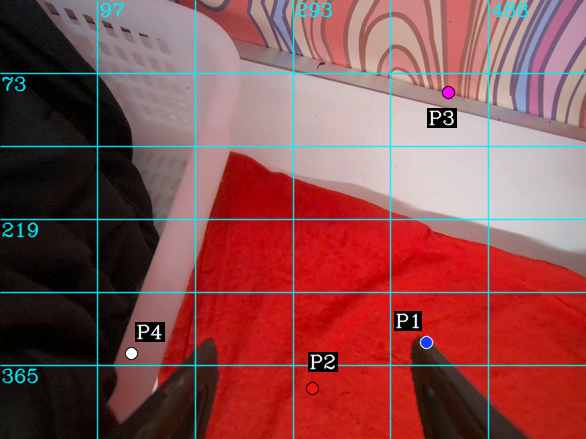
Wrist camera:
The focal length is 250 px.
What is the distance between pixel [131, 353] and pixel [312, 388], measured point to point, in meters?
0.147 metres
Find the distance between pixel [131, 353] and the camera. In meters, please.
0.098 metres
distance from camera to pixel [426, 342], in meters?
0.085 metres
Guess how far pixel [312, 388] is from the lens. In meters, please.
0.196 metres
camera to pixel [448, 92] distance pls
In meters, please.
0.290 metres
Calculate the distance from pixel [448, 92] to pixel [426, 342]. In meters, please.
0.315 metres
